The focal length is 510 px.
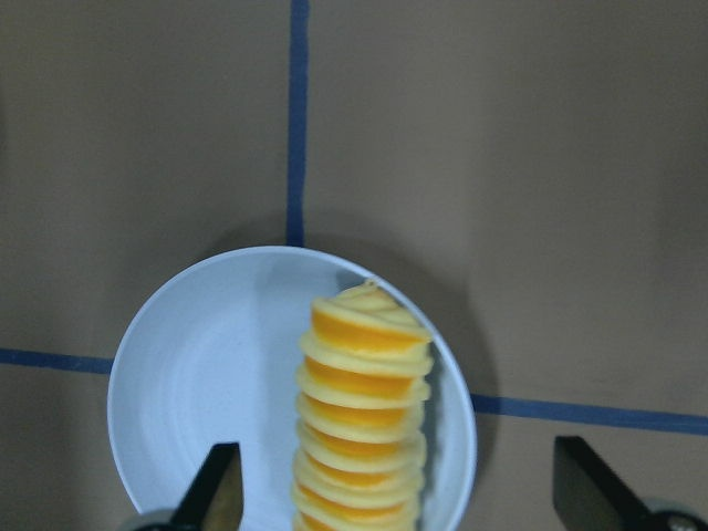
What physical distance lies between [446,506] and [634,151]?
200mm

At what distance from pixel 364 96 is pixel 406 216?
0.065 m

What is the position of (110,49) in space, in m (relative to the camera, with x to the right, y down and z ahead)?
(-0.139, -0.122, 0.289)

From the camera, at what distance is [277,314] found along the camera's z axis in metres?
0.292

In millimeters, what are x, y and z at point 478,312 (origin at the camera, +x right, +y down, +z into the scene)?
(64, 25, 272)

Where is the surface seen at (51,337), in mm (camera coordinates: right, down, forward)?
(-194, 46, 326)

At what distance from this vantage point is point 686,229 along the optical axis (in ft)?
0.809

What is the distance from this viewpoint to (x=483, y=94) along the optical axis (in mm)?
255

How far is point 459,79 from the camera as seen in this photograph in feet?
0.840

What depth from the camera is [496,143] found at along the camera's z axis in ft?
0.845

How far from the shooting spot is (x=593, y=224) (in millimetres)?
254

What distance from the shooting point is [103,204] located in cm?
30.5

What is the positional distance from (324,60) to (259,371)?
17.6 cm

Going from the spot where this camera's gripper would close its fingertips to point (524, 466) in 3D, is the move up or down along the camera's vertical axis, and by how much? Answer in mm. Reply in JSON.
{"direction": "down", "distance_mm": 52}

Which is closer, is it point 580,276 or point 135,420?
point 580,276

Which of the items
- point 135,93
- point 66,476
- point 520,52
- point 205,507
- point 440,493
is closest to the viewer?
point 205,507

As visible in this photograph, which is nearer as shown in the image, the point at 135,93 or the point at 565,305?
the point at 565,305

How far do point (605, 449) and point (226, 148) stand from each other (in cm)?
26.0

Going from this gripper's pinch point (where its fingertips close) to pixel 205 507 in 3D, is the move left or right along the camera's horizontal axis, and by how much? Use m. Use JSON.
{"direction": "left", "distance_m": 0.045}

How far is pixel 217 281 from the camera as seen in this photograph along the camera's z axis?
0.913 ft

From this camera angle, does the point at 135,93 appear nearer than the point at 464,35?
No

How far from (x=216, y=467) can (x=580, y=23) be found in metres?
0.244

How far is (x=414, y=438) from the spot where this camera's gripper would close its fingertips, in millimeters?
95

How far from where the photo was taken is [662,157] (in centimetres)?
24.4

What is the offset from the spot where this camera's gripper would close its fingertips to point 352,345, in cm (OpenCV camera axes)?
(-1.4, -2.1, 7.4)

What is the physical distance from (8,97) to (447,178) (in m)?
0.265

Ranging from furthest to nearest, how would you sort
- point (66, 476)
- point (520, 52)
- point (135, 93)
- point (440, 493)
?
point (66, 476)
point (135, 93)
point (440, 493)
point (520, 52)
